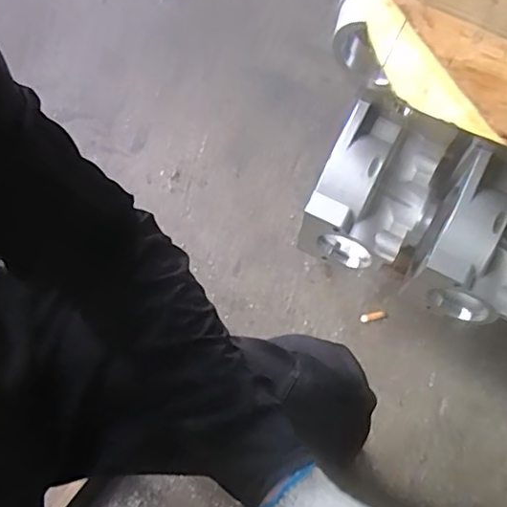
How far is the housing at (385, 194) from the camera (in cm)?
78.2
